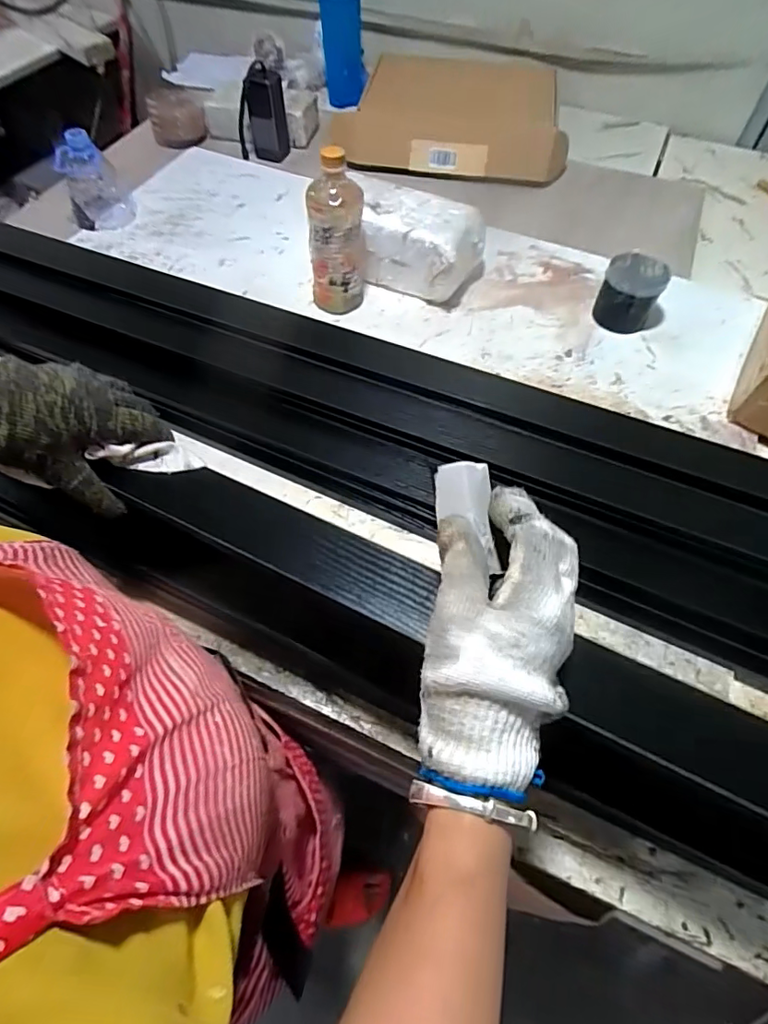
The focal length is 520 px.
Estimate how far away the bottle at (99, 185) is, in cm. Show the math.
Edges: (71, 128), (111, 229)
Real size ~ 17.8 cm
Size in pixels = sqrt((111 - 71)**2 + (229 - 128)**2) = 109 px
Distance = focal length * real size / size in pixels = 520 * 17.8 / 109 = 84.9 cm
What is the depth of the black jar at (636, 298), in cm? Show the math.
Edges: (647, 255), (612, 333)
Real size ~ 12.4 cm
Size in pixels = sqrt((647 - 612)**2 + (333 - 255)**2) = 85 px
Distance = focal length * real size / size in pixels = 520 * 12.4 / 85 = 75.9 cm
